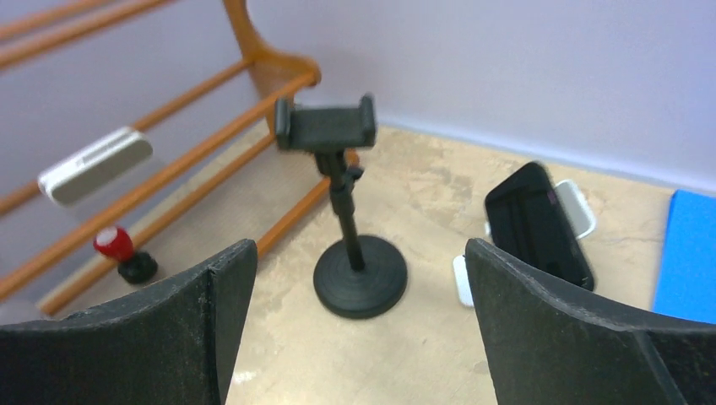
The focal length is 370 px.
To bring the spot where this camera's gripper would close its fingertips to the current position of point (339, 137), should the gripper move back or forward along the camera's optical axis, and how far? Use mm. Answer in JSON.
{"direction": "forward", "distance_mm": 121}

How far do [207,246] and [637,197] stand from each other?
57.1 cm

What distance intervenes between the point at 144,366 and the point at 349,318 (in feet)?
1.131

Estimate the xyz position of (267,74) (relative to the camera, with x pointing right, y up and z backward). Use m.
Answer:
(-0.142, 0.195, -0.533)

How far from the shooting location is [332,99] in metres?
0.715

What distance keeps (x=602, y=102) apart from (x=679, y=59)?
0.278 ft

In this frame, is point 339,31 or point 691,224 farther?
point 339,31

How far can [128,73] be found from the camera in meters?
0.518

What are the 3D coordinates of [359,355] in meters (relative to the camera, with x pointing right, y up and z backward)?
(-0.006, -0.152, -0.378)

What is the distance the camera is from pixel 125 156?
0.385m

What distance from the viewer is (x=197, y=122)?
1.947 ft

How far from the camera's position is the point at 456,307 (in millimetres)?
399

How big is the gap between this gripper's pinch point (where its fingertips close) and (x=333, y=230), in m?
0.355

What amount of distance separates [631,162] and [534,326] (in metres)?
0.541

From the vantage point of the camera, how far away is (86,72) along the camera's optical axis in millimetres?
475

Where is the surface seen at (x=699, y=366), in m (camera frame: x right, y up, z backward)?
(0.046, -0.022, -0.050)

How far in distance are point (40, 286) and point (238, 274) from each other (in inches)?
19.69

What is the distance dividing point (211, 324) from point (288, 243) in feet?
1.298

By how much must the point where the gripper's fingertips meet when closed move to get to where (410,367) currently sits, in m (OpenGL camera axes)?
(0.047, -0.142, -0.212)

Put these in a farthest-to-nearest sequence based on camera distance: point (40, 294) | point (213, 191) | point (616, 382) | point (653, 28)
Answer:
point (213, 191) → point (40, 294) → point (653, 28) → point (616, 382)

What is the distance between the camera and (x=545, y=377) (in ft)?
0.278

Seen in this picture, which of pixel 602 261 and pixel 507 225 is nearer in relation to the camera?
pixel 507 225

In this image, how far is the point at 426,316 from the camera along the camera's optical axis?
0.396 metres

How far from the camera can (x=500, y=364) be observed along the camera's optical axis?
4.44 inches

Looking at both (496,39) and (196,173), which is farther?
(196,173)

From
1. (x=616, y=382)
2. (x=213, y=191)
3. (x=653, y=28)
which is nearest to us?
(x=616, y=382)

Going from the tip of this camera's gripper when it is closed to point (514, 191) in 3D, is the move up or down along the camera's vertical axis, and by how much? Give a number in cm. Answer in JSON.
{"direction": "up", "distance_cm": 3.2}
